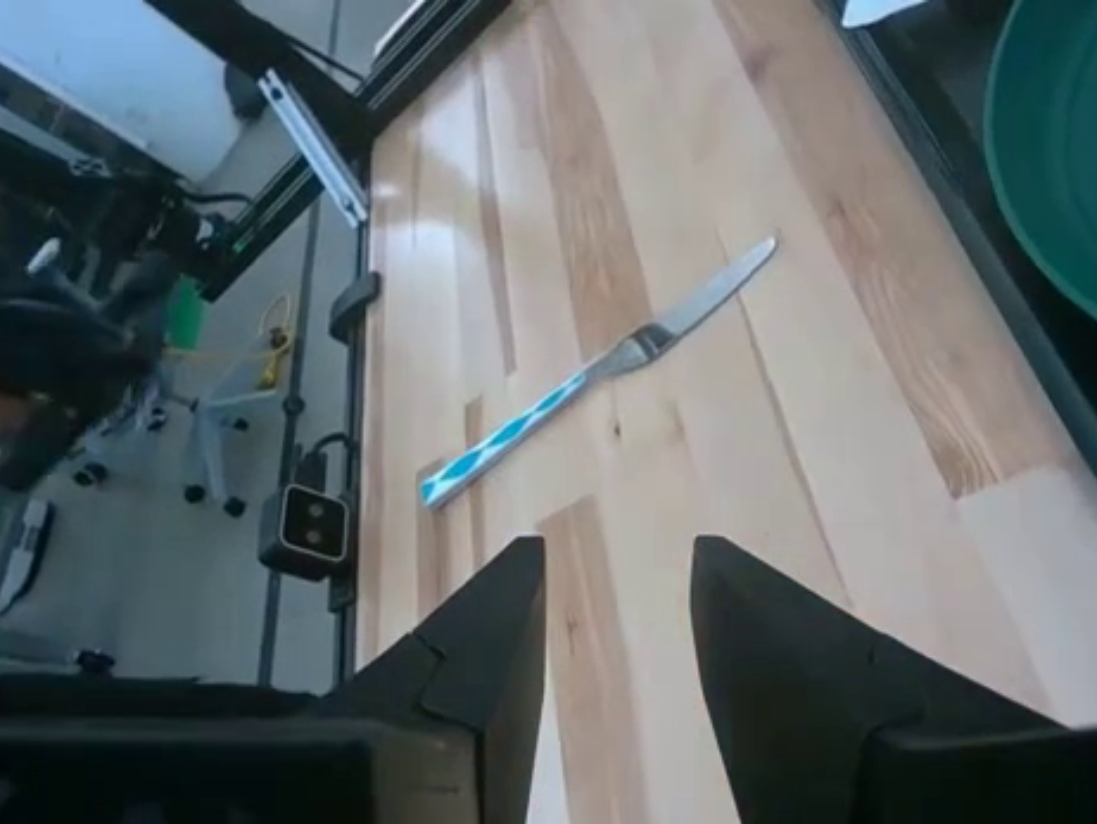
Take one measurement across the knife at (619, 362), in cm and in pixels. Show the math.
Actual span ≈ 21.9 cm
Edge pixels: (423, 498), (763, 263)
Span in pixels = √((763 - 423)² + (498 - 263)²) = 413 px
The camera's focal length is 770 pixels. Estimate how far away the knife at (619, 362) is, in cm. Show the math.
Distance from the camera = focal length · actual span / span in pixels = 770 · 21.9 / 413 = 40.8 cm
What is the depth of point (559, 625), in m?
0.344
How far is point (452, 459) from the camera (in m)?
0.447
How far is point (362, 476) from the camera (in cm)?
50.8
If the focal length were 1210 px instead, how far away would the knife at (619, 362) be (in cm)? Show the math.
Distance from the camera = focal length · actual span / span in pixels = 1210 · 21.9 / 413 = 64.2 cm
